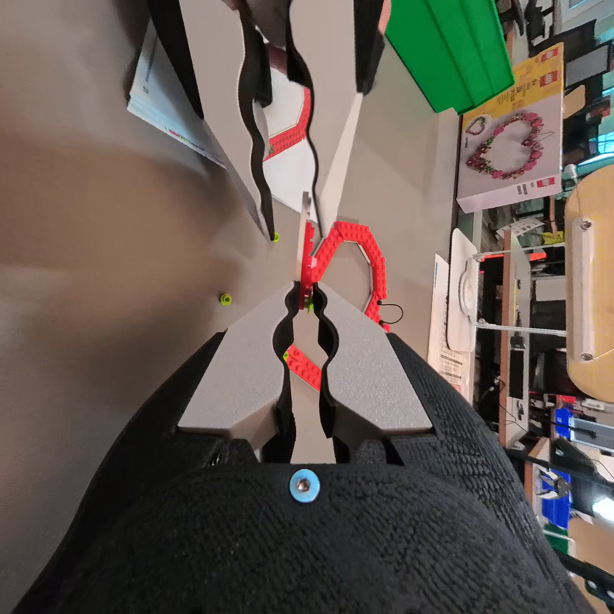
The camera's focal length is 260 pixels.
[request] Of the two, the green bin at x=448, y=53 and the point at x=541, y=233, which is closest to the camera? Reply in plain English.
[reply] Checking the green bin at x=448, y=53 against the point at x=541, y=233, the one with less depth is the green bin at x=448, y=53.
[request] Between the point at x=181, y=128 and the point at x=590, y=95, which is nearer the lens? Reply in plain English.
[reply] Looking at the point at x=590, y=95 and the point at x=181, y=128, what sits nearer the lens is the point at x=181, y=128.
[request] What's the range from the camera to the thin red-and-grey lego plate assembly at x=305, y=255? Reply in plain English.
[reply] The distance between the lens and the thin red-and-grey lego plate assembly at x=305, y=255 is 14.3 cm.
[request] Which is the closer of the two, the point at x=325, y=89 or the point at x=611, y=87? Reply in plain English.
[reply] Weighing the point at x=325, y=89 against the point at x=611, y=87 for camera distance, the nearer is the point at x=325, y=89.
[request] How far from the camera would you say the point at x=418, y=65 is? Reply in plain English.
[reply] From the lens, the point at x=418, y=65 is about 34.8 cm away.
